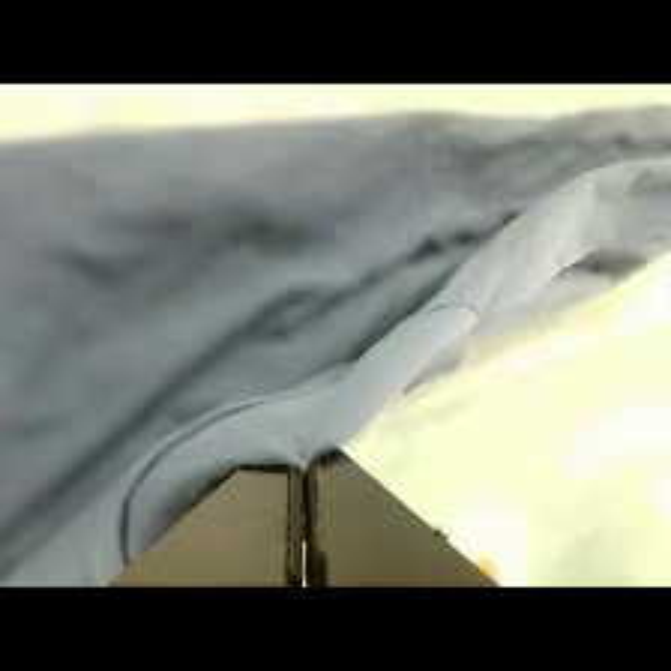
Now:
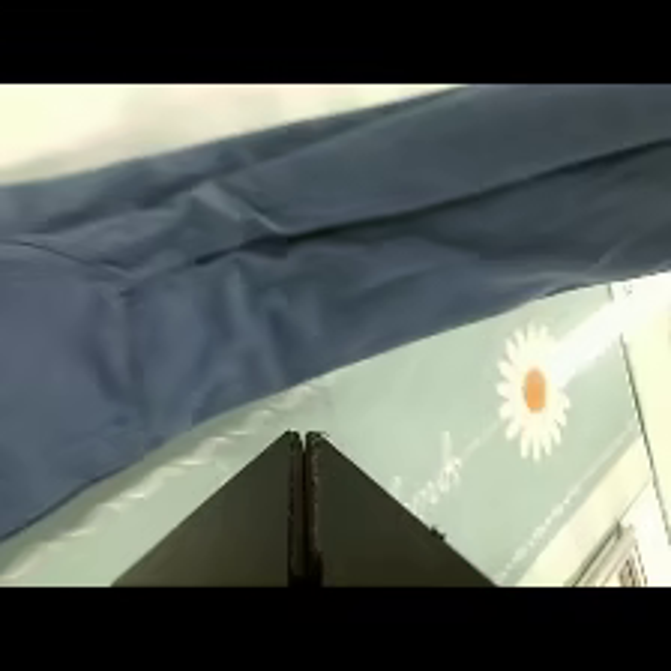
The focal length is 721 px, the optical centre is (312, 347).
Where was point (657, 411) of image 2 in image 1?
out of view
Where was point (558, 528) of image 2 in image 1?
out of view
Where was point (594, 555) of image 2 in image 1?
out of view
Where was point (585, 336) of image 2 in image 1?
out of view
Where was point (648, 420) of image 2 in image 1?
out of view
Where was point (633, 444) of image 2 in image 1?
out of view
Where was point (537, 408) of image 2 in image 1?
out of view
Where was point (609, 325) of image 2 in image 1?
out of view
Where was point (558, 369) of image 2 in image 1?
out of view
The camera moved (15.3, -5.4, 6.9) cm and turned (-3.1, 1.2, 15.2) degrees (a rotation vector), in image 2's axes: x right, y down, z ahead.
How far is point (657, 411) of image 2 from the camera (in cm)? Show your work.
Same point in image 1: out of view, so can't triangulate
Depth by eye ≈ 78.8 cm
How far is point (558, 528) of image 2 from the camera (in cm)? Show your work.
Same point in image 1: out of view, so can't triangulate
Depth by eye ≈ 63.2 cm
